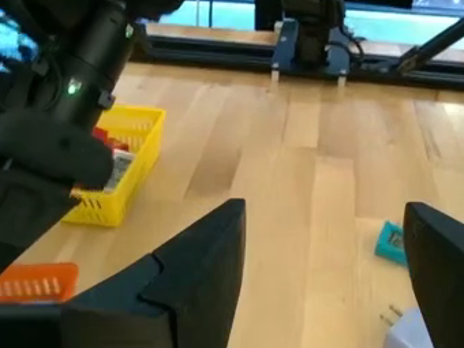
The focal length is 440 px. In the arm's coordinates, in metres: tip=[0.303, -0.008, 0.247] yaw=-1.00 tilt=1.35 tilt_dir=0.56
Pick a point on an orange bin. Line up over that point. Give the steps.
Orange bin: at (30, 283)
Where the gripper would land: below the image
Gap right in the image ~ -0.192 m
Gap up in the image ~ 0.142 m
Image right, in the arm's axes = (cos(yaw), sin(yaw)) = (cos(-1.00), sin(-1.00)) = (0.540, -0.841)
Image up, in the arm's axes = (-sin(yaw), cos(yaw)) = (0.841, 0.540)
Move = gap right * image right + gap up * image up = -0.192 * (0.540, -0.841) + 0.142 * (0.841, 0.540) = (0.016, 0.238) m
New position = tip + move = (0.303, -0.008) + (0.016, 0.238) = (0.319, 0.230) m
Distance to move = sqrt(0.016**2 + 0.238**2) = 0.239 m
Lined up before moving (within 0.02 m)? 0.239 >= 0.02, so no
